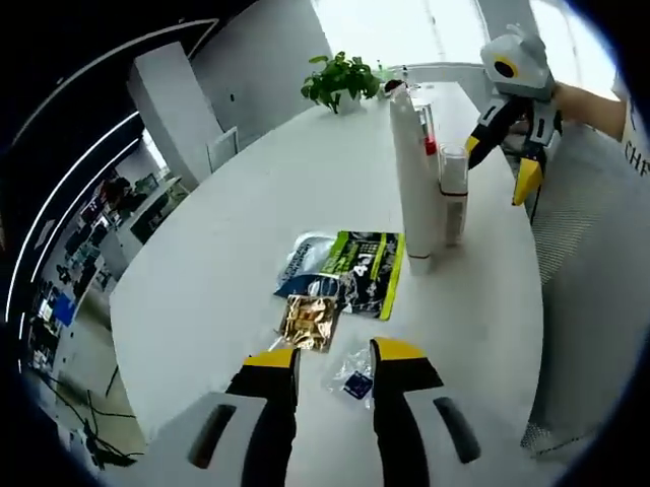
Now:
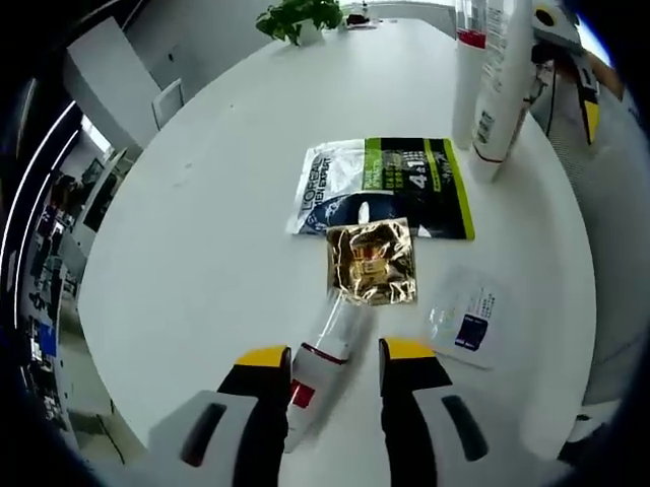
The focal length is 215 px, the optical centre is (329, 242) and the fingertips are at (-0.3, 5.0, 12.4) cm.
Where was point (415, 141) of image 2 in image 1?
[376, 235]
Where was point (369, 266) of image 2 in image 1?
[304, 323]
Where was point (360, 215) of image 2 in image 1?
[311, 290]
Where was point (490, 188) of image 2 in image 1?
[422, 278]
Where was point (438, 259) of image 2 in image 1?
[353, 328]
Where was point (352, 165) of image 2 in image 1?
[322, 252]
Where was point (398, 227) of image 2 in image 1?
[331, 302]
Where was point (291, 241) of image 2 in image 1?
[270, 299]
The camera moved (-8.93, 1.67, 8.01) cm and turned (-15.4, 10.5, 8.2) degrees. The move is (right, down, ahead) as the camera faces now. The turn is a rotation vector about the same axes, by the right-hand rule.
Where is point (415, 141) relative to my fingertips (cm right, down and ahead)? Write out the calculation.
Match in image 1: (376, 235)
Lens distortion: too large to triangulate
Depth ≈ 19.9 cm
Right of the camera ≈ 9.2 cm
Down from the camera ≈ -10.9 cm
Offset = (right, down, depth) − fingertips = (9.2, -10.9, 19.9) − (-0.3, 5.0, 12.4) = (9.5, -15.9, 7.5) cm
Would closing now pinch that exact spot? no
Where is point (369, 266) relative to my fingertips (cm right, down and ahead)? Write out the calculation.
Match in image 1: (304, 323)
Lens distortion: small
With the camera's turn undone = (304, 323) rotated by (15.4, -10.5, -8.2) degrees = (273, 269)
Disparity in x = 273 − 369 = -96 px
Pixels from centre = 273 − 329 = -56 px
Depth = (focal length × move right − pixels from centre × move ahead) ÷ disparity = (215 × (-8.93) − (-56) × 8.01) ÷ (-96) = (-1919.95 − (-448.56)) ÷ (-96) = -1471.39 ÷ (-96) = 15.3 cm
Right of the camera = (x − centre x) × depth ÷ focal length = (369 − 329) × 15.3 ÷ 215 = 2.8 cm
Down from the camera = (y − centre y) × depth ÷ focal length = (266 − 242) × 15.3 ÷ 215 = 1.7 cm
Offset = (right, down, depth) − fingertips = (2.8, 1.7, 15.3) − (-0.3, 5.0, 12.4) = (3.1, -3.3, 2.9) cm
Would closing now pinch that exact spot? no
